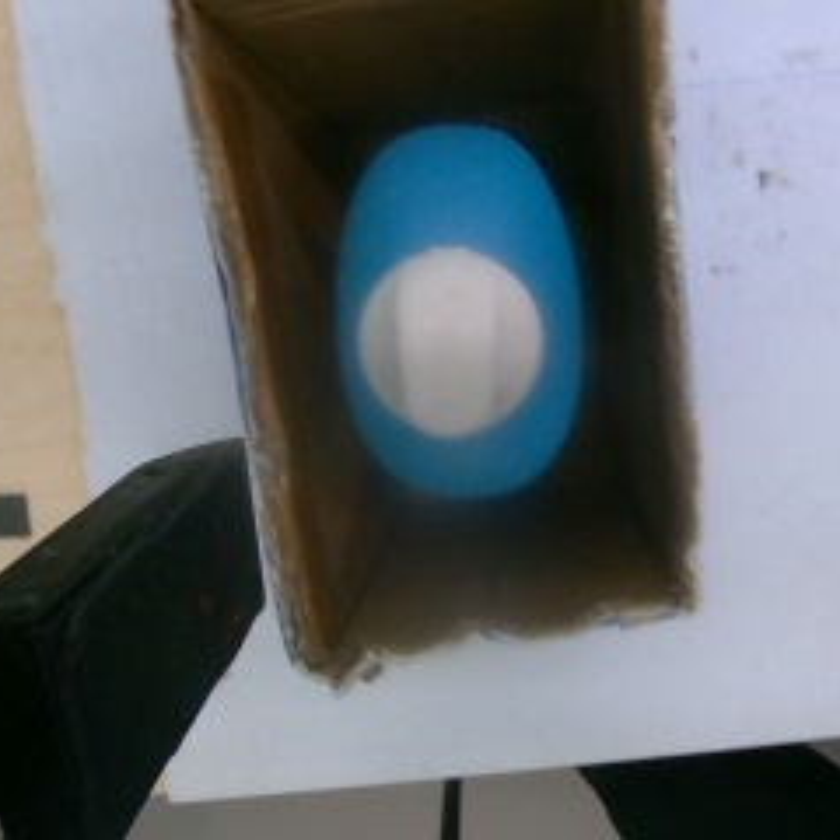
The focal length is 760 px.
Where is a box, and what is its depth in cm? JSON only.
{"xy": [404, 568], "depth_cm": 21.6}
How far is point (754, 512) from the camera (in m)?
0.336
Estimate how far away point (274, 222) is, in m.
0.189
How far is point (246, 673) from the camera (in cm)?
34.0
